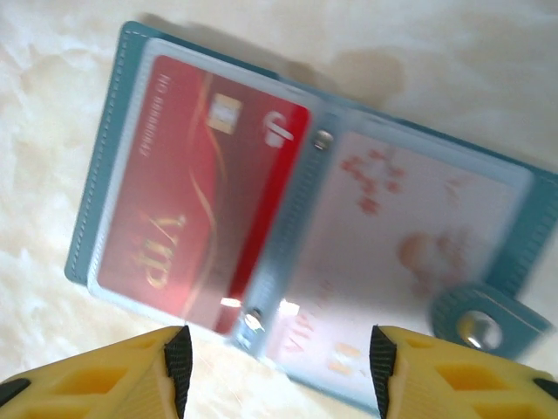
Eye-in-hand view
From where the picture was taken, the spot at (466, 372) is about 7.0 cm away.
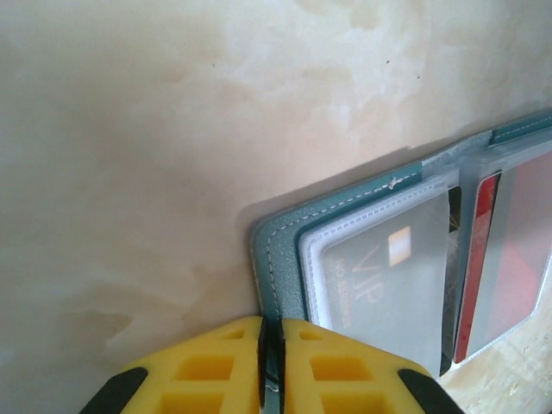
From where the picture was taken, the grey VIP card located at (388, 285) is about 10.7 cm away.
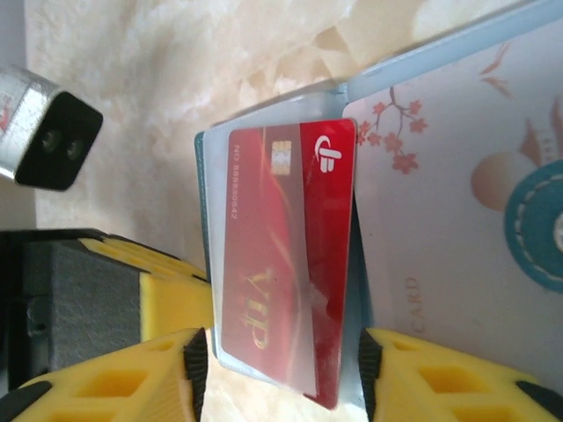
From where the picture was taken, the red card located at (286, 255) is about 11.1 cm away.
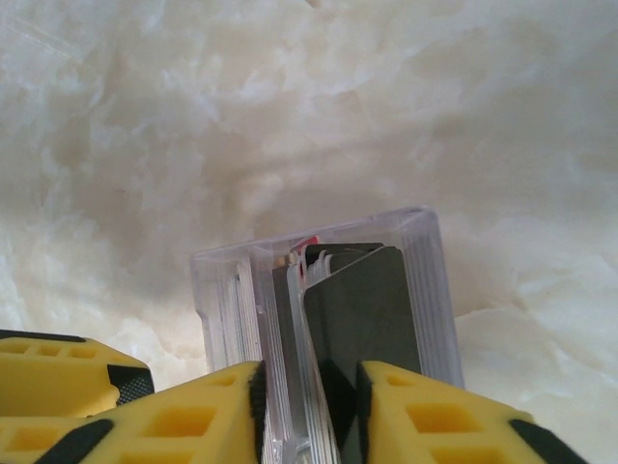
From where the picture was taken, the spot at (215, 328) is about 20.6 cm away.
